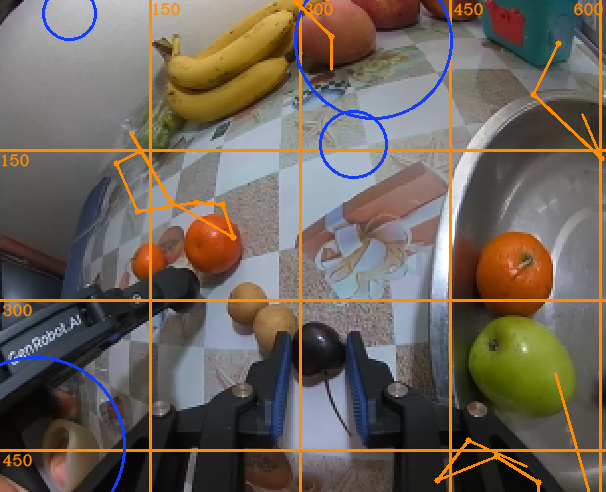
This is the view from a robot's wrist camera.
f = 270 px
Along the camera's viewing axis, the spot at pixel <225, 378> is 15.9 cm out.
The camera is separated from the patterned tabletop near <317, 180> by 17.3 cm.
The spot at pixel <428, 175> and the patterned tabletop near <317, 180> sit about 7.1 cm from each other.
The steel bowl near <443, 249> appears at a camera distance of 9.3 cm.
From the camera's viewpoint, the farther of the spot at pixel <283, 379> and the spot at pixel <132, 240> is the spot at pixel <132, 240>.
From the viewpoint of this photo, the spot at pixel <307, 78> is 22.8 cm away.
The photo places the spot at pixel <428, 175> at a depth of 13.8 cm.
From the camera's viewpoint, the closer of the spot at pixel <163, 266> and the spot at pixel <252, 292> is the spot at pixel <252, 292>.
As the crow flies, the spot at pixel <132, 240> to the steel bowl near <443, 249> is 33.5 cm.
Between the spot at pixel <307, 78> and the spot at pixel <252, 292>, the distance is 21.1 cm.
